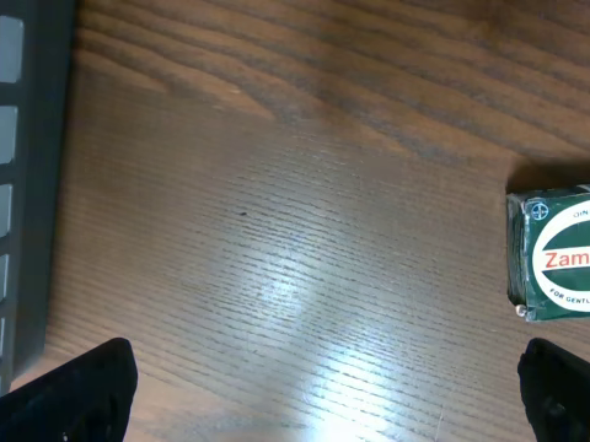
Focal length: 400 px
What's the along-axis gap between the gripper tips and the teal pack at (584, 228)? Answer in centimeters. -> Approx. 9.3 centimeters.
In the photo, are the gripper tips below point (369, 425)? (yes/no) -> No.
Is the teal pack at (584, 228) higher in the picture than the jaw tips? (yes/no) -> Yes.
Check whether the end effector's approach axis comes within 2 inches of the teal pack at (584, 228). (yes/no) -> No
